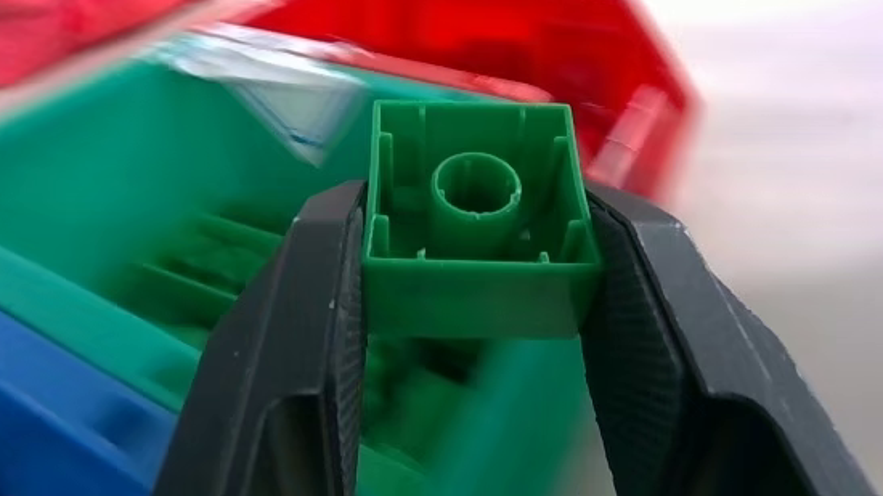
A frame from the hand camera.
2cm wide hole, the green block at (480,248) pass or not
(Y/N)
N
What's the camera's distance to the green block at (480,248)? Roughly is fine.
Roughly 10cm
